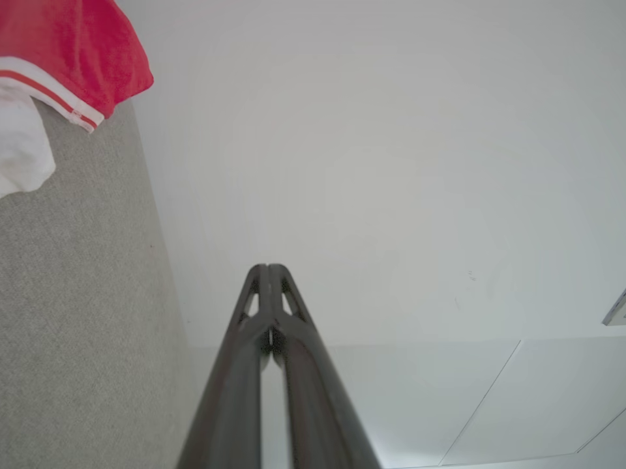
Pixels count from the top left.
- farther from viewpoint the point at (183, 56) vs the point at (60, 329): the point at (183, 56)
- the point at (183, 56) distance from the point at (30, 432): 0.459 m
- extra camera distance the point at (511, 255) compared to the point at (125, 37): 0.457 m
- the point at (98, 286) z-depth: 0.239 m
- distance from the point at (98, 286) to the point at (125, 37): 0.186 m
